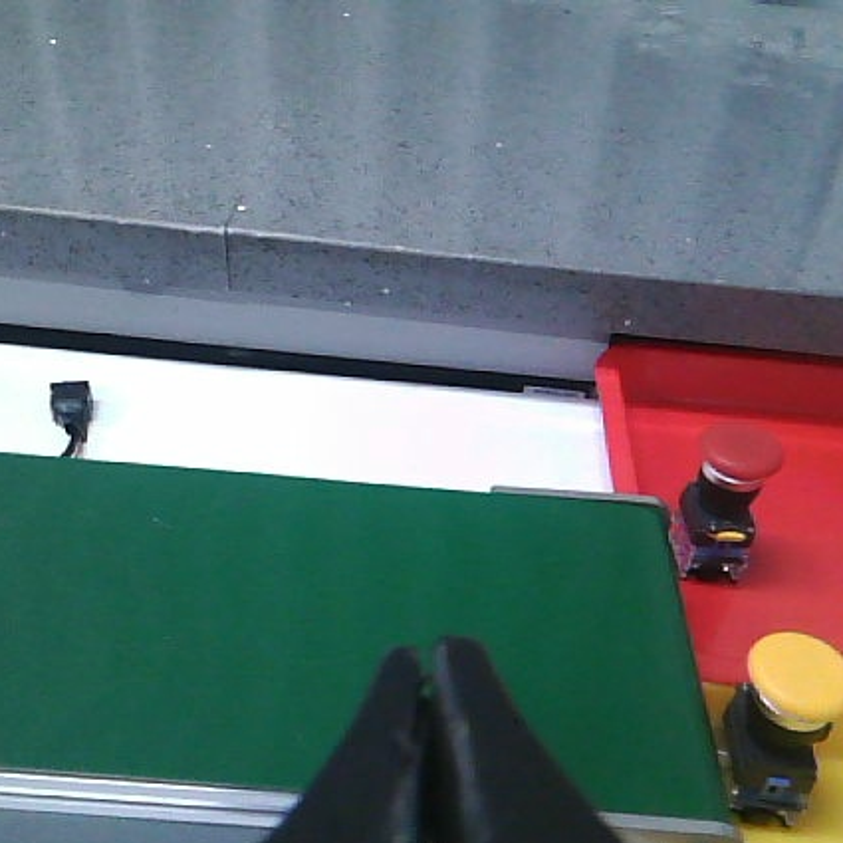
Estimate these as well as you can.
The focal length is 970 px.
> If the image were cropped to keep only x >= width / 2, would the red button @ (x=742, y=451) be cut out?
no
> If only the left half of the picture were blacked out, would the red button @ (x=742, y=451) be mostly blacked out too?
no
